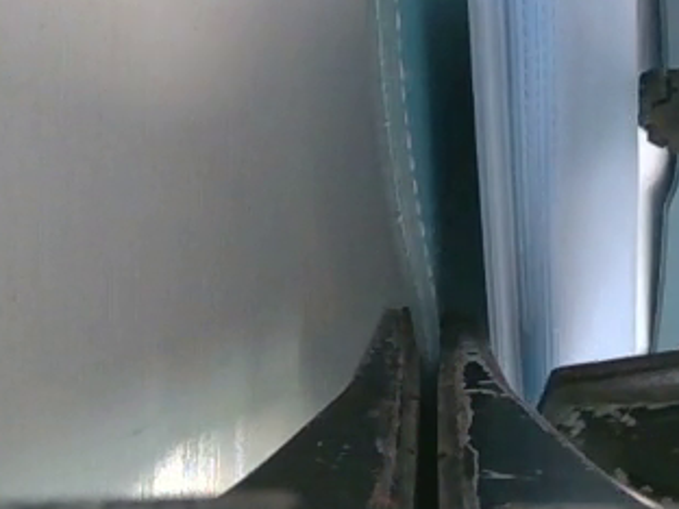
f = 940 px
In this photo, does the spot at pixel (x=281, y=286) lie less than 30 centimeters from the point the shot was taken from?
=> Yep.
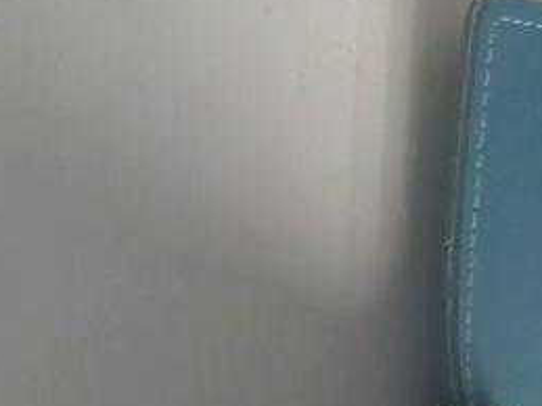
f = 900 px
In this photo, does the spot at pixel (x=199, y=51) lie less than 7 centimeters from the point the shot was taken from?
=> Nope.
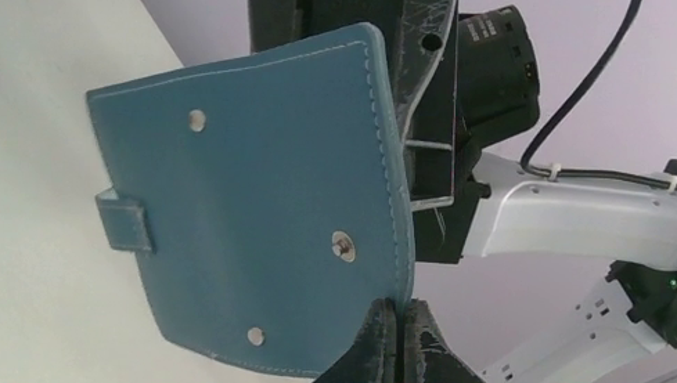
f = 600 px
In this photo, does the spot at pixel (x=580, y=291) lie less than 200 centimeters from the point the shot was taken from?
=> Yep.
